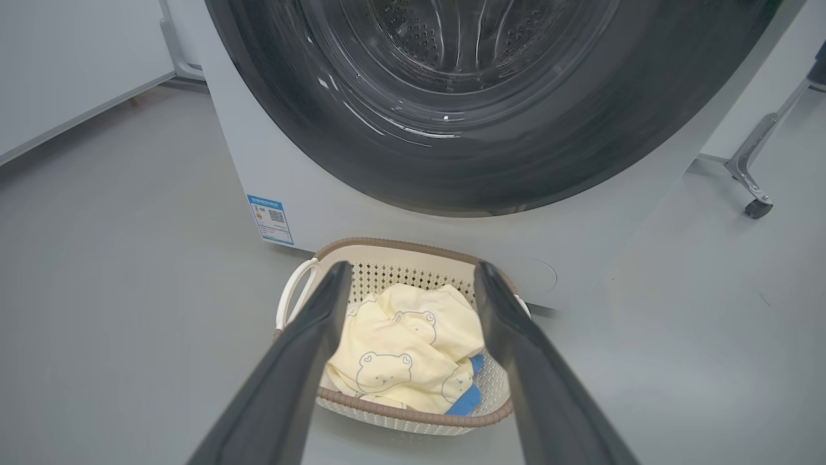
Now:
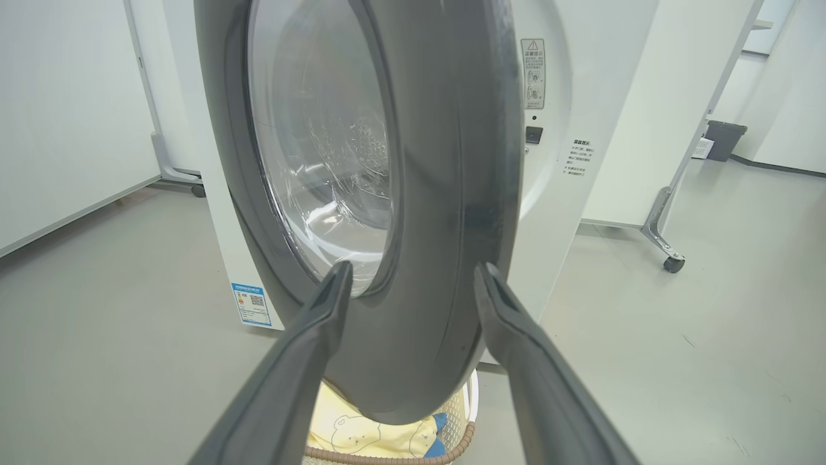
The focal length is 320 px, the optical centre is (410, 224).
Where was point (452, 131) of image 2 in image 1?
moved
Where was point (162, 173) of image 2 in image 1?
[177, 69]
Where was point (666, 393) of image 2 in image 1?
[733, 355]
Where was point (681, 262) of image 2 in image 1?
[769, 207]
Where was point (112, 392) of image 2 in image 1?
[130, 303]
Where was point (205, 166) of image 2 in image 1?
[196, 41]
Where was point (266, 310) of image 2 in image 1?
[287, 228]
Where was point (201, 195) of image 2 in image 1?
hidden
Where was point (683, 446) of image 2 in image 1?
[747, 416]
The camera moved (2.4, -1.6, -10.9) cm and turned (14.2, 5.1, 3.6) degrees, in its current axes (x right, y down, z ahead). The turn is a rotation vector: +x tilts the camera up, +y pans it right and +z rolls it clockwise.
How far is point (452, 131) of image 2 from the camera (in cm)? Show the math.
Same point in image 1: it moved, so can't triangulate
Depth by eye ≈ 11.7 cm
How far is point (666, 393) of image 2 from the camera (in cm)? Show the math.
Same point in image 1: (733, 355)
Lens distortion: too large to triangulate
Depth by eye ≈ 62.3 cm
